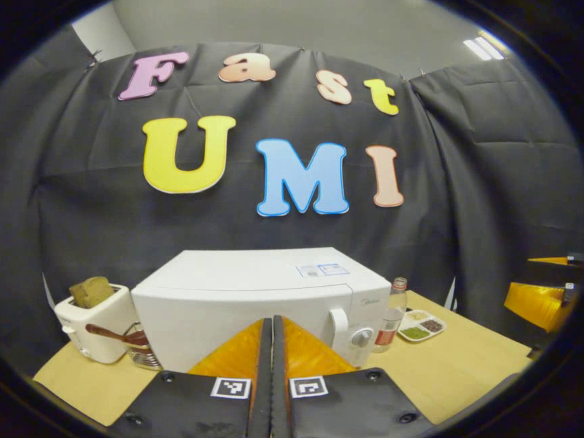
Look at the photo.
The depth of the spot at <192, 71> is 0.675 m.
The depth of the spot at <309, 171> is 0.821 m.
The depth of the spot at <190, 340> is 0.271 m.
The depth of the spot at <206, 270> is 0.396 m.
The depth of the spot at <226, 108> is 0.729 m.
The depth of the spot at <294, 383> is 0.062 m.
Going straight from the spot at <178, 298> to the spot at <192, 71> covers 1.028 m.
